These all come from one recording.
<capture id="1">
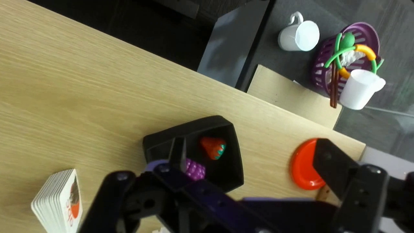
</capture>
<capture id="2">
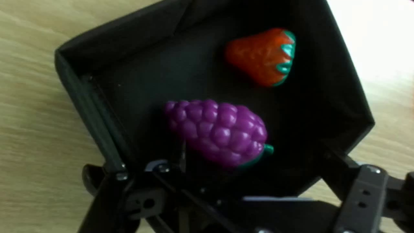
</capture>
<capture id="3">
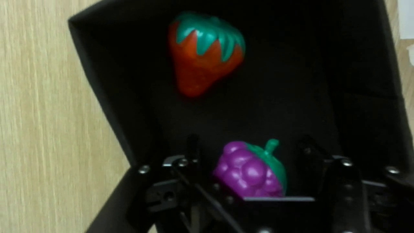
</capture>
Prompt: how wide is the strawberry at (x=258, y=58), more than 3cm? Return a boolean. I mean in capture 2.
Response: True

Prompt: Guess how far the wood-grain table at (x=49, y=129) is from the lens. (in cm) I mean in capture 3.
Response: Approx. 18cm.

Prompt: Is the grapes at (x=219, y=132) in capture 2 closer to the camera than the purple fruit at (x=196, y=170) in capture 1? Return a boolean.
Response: True

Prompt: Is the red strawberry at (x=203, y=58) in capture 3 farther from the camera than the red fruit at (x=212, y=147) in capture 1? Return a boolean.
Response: False

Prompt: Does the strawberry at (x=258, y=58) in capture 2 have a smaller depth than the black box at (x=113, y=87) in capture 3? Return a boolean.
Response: False

